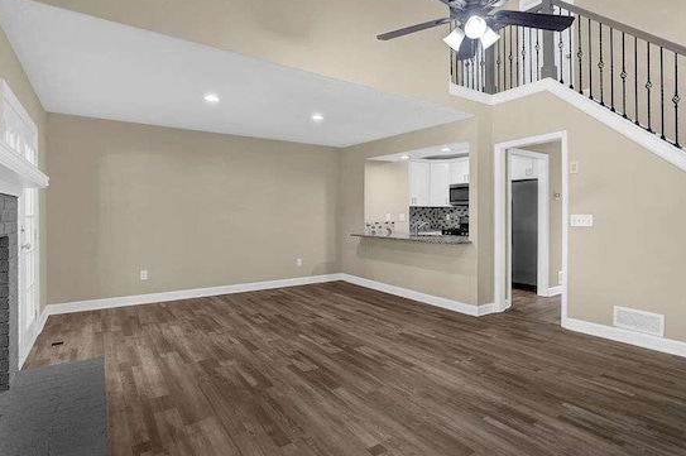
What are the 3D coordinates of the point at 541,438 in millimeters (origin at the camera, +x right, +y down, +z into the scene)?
(1109, 1175, 2072)

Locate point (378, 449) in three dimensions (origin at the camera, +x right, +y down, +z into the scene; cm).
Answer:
(19, 118, 204)

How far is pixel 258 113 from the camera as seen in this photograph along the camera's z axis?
15.5 feet

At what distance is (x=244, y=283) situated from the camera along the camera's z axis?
6164 millimetres

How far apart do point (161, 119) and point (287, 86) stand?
7.49 ft

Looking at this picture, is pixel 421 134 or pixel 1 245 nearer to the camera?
pixel 1 245

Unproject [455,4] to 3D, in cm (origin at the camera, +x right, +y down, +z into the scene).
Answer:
(79, -156, 255)

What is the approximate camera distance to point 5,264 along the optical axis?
9.14 ft

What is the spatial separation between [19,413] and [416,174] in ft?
20.7

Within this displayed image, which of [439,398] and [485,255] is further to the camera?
[485,255]

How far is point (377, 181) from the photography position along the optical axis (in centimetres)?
681

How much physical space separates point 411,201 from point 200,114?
160 inches

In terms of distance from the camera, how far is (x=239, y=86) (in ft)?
12.4

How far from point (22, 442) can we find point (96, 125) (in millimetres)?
4090

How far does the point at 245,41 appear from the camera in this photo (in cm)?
310

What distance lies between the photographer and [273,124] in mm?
5310

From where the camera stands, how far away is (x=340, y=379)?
9.60 ft

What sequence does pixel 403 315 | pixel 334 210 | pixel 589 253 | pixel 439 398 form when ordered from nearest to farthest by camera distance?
1. pixel 439 398
2. pixel 589 253
3. pixel 403 315
4. pixel 334 210

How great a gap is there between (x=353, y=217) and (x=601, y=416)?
4.97 meters

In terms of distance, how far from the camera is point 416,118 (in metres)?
4.82

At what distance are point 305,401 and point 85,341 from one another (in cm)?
266

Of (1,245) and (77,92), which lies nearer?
(1,245)

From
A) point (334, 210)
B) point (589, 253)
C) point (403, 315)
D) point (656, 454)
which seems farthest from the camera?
point (334, 210)
